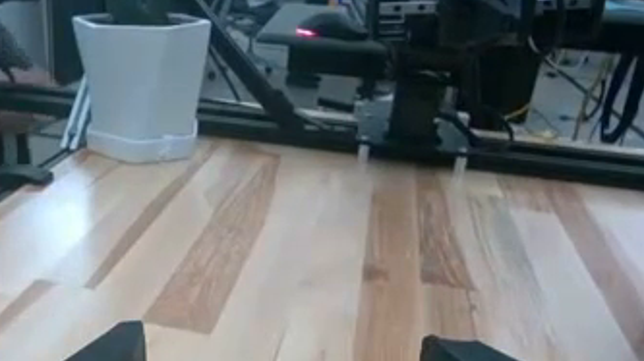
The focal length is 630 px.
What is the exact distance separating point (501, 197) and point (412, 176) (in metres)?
0.091

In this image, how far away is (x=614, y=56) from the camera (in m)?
1.289

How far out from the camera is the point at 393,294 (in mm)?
461

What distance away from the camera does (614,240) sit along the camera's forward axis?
0.604 meters

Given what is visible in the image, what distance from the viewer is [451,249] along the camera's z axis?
54.4 cm

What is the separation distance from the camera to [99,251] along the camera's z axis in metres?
0.459

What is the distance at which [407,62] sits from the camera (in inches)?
28.04

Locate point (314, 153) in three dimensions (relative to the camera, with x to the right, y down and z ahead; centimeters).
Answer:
(-1.2, -3.0, 74.2)

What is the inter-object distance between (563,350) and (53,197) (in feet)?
1.387

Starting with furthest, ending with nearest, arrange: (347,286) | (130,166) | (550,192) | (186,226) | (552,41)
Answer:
1. (550,192)
2. (130,166)
3. (552,41)
4. (186,226)
5. (347,286)

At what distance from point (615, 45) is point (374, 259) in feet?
2.825

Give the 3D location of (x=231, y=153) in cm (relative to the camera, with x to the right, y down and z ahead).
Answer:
(-10.4, -3.0, 71.1)

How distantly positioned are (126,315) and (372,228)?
0.248 m

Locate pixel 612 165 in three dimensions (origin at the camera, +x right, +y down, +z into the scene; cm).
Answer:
(32.2, -1.4, 77.3)

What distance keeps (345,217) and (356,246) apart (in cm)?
5.7

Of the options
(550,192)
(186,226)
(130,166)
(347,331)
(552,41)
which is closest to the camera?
(347,331)

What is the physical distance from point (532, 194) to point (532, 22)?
0.202 metres

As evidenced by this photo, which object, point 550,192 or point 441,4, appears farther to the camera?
point 550,192

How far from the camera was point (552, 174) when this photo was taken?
2.477ft

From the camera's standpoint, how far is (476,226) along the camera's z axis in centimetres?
59.6

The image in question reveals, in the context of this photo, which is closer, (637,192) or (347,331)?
(347,331)

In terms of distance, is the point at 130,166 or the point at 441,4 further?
the point at 130,166

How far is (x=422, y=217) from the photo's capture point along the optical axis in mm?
600
